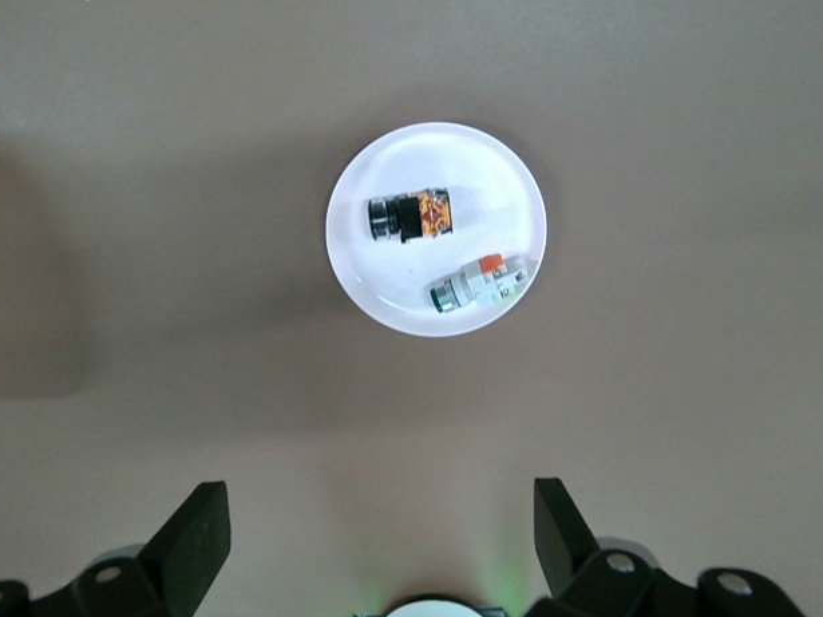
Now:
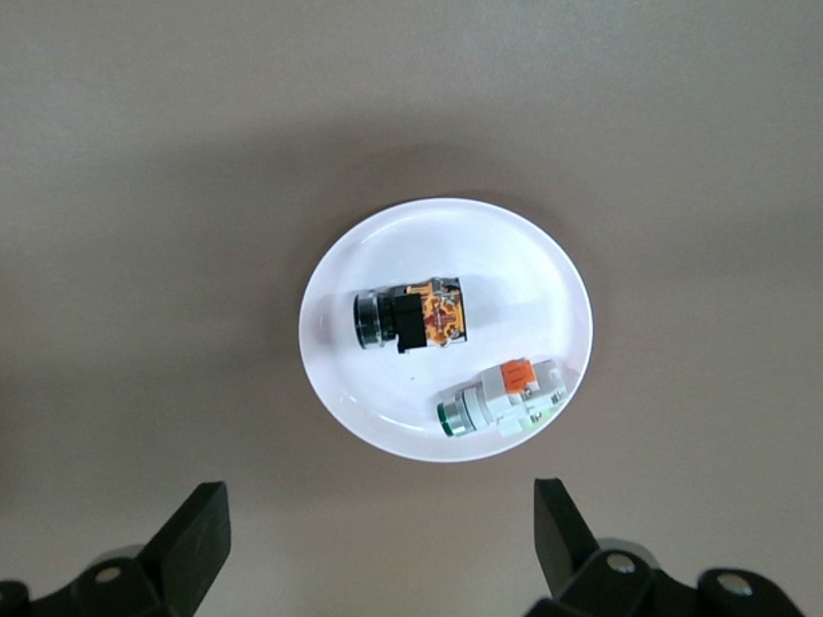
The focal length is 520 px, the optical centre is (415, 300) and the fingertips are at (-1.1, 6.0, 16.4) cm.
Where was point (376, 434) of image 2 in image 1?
[381, 314]
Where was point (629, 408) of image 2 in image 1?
[578, 295]
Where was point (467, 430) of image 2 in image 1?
[453, 306]
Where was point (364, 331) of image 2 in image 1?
[376, 226]
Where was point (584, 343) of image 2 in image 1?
[541, 239]
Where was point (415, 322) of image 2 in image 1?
[413, 217]
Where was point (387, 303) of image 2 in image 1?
[393, 205]
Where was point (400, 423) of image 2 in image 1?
[402, 308]
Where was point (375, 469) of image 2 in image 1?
[381, 349]
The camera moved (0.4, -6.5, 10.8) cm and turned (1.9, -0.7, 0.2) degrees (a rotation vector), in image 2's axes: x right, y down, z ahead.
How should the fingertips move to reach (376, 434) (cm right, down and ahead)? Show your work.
In image 1: (381, 314)
Lens distortion: small
With the camera's turn undone = (381, 314) rotated by (-1.9, 0.7, -0.2) degrees = (387, 331)
Parallax in y = 331 - 434 = -103 px
Pixels from centre = 331 - 300 = 31 px
Depth = (focal length × move down - pixels from centre × move ahead) / parallax = (520 × (-6.5) - 31 × 10.8) / (-103) = (-3380 - 334.8) / (-103) = -3714.8 / (-103) = 36.1 cm
Right of the camera = (x - centre x) × depth / focal length = (376 - 415) × 36.1 / 520 = -2.7 cm
Down from the camera = (y - centre y) × depth / focal length = (434 - 300) × 36.1 / 520 = 9.3 cm
Offset = (right, down, depth) - fingertips = (-2.7, 9.3, 36.1) - (-1.1, 6.0, 16.4) = (-1.6, 3.3, 19.7) cm
Is that point where the fingertips would close? no
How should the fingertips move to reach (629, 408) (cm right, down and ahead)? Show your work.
In image 1: (578, 295)
Lens distortion: small
With the camera's turn undone = (578, 295) rotated by (-1.9, 0.7, -0.2) degrees = (585, 312)
Parallax in y = 312 - 408 = -96 px
Pixels from centre = 312 - 300 = 12 px
Depth = (focal length × move down - pixels from centre × move ahead) / parallax = (520 × (-6.5) - 12 × 10.8) / (-96) = (-3380 - 129.6) / (-96) = -3509.6 / (-96) = 36.6 cm
Right of the camera ≈ 15.2 cm
Down from the camera ≈ 7.7 cm
Offset = (right, down, depth) - fingertips = (15.2, 7.7, 36.6) - (-1.1, 6.0, 16.4) = (16.3, 1.7, 20.2) cm
Is that point where the fingertips would close? no
